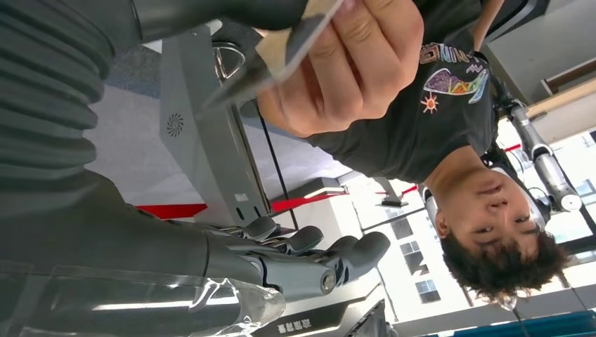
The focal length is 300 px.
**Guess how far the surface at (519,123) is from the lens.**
105.6 cm.

